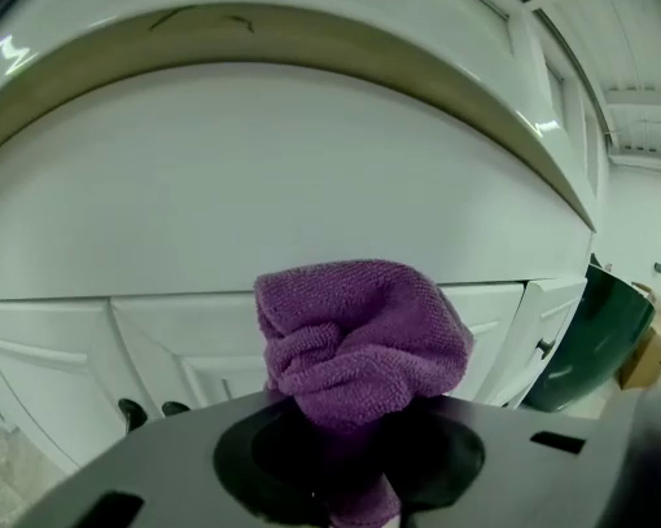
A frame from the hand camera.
the bunched purple cloth at (x=363, y=333) range from camera (mm)	83
the spot at (x=376, y=302) observed depth (mm)	85
the bunched purple cloth at (x=363, y=333) to the spot at (x=449, y=385) dist (mm)	47
the spot at (x=335, y=447) depth (mm)	73
camera-to-spot at (x=449, y=385) distance (mm)	69
